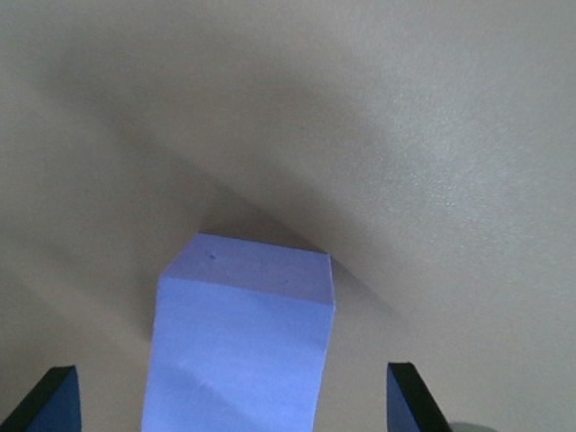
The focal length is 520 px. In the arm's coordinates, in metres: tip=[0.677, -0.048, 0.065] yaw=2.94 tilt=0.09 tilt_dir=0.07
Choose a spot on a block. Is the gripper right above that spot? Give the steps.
Block: at (244, 308)
Going straight down, the gripper lands at: (237, 359)
Gap right in the picture ≈ 0.002 m
Gap up in the picture ≈ 0.018 m
Picture right, in the arm's axes = (cos(yaw), sin(yaw)) = (cos(2.94), sin(2.94)) = (-0.980, 0.200)
Picture up, in the arm's axes = (-sin(yaw), cos(yaw)) = (-0.200, -0.980)
Move = gap right * picture right + gap up * picture up = 0.002 * (-0.980, 0.200) + 0.018 * (-0.200, -0.980) = (-0.006, -0.017) m
Goal = tip + move = (0.677, -0.048) + (-0.006, -0.017) = (0.671, -0.065) m
Length of the move = sqrt((-0.006)^2 + (-0.017)^2) = 0.018 m
Lined up (within 0.02 m)? 0.018 < 0.02, so yes
